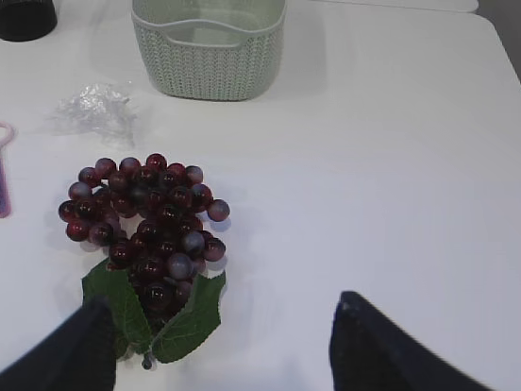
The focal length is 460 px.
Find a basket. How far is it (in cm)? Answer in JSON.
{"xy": [206, 49], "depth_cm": 45.2}
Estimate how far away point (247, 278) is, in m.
0.38
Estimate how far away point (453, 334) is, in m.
0.35
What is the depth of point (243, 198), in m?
0.42
